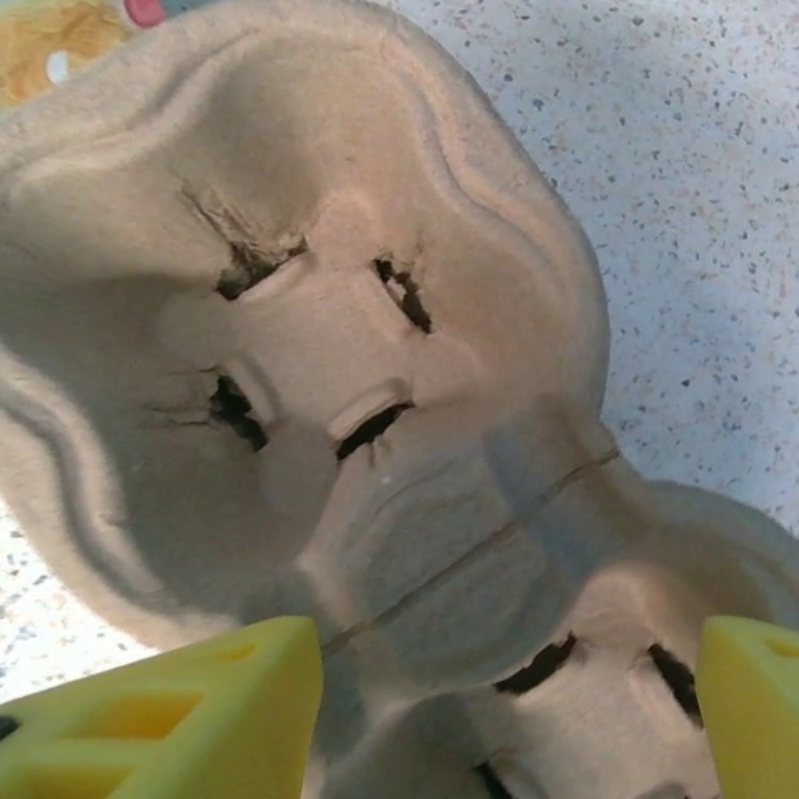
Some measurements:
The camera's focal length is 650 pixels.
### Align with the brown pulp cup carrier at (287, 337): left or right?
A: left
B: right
A

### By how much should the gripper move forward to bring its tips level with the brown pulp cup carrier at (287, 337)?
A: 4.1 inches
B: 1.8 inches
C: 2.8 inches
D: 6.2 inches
C

